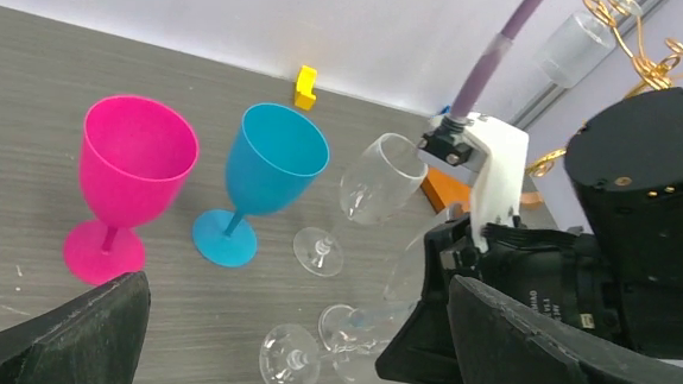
In the camera view, does sliding the blue plastic goblet at 255,165 toward the pink plastic goblet at 140,142 mean moving it left or right? -> Left
Sweeping the pink plastic goblet at 140,142 farther from the blue plastic goblet at 255,165: fingers go on which side of the pink plastic goblet at 140,142, left or right, in the camera view? -> Right
